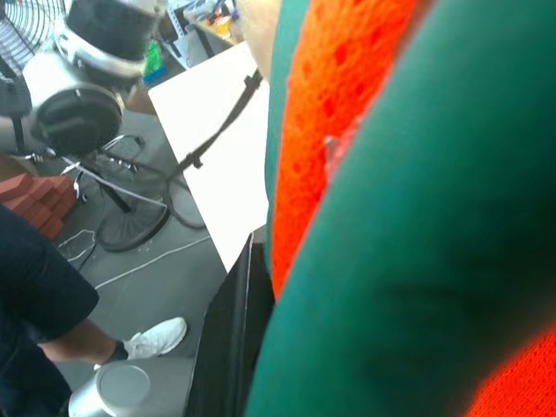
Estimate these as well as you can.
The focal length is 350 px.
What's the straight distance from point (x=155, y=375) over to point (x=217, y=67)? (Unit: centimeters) 50.8 cm
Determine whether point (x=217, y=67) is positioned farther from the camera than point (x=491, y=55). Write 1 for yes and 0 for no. 1
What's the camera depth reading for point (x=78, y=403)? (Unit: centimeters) 33.6 cm
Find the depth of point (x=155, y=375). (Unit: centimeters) 37.7 cm
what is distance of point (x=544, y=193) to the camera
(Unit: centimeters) 4.6 cm
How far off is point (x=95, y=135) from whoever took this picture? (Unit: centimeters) 26.7 cm
